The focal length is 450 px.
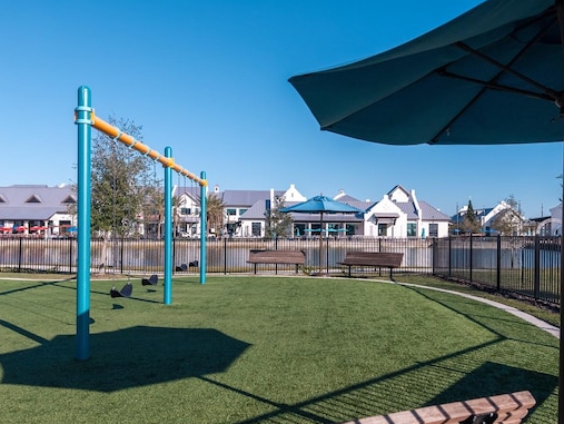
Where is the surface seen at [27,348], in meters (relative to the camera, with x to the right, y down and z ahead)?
(-3.68, 1.98, 6.42)

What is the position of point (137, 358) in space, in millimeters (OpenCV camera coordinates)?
(-1931, 1965, 5918)

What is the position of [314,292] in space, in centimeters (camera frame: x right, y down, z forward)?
(89, 222, 1229)

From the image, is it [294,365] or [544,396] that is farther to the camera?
[294,365]

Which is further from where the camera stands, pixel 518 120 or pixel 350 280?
pixel 350 280

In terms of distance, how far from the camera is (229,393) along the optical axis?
15.1 ft

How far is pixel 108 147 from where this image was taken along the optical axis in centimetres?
1723

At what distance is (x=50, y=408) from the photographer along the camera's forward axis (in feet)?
13.8

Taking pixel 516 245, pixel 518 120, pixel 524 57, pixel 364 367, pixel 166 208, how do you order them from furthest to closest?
pixel 516 245
pixel 166 208
pixel 364 367
pixel 518 120
pixel 524 57

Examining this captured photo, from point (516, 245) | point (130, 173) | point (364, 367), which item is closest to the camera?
point (364, 367)

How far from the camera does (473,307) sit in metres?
9.84

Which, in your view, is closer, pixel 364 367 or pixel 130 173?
pixel 364 367

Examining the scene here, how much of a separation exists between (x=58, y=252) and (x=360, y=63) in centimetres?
3253

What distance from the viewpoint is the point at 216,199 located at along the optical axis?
200 feet

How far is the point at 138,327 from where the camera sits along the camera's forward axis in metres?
7.88

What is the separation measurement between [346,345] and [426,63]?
15.4 ft

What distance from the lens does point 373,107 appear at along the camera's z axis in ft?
12.5

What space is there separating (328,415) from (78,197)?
4.34 m

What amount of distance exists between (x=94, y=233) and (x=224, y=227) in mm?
44583

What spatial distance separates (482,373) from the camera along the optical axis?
17.2 ft

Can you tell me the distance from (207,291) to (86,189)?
22.5ft

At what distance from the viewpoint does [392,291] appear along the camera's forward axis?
12.3 meters

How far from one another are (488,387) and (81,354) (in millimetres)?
4989
